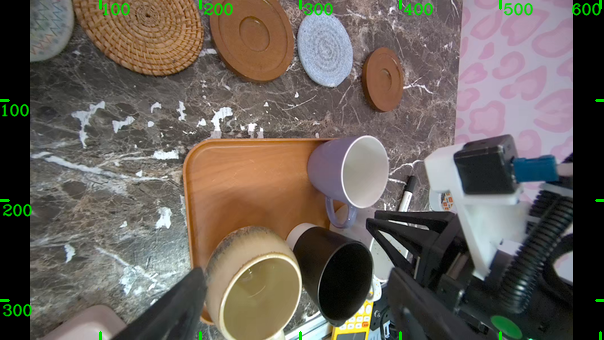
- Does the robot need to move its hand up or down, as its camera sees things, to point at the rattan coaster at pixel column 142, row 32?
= up
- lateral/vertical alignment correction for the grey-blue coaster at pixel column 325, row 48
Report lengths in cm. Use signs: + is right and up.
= 5.3, 11.3
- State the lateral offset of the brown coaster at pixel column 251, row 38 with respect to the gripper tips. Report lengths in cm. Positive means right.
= -5.2
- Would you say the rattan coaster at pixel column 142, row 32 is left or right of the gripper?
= left
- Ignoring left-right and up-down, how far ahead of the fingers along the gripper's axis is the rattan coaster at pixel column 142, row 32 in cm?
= 17.3
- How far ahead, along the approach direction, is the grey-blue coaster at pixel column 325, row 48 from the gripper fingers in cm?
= 28.6
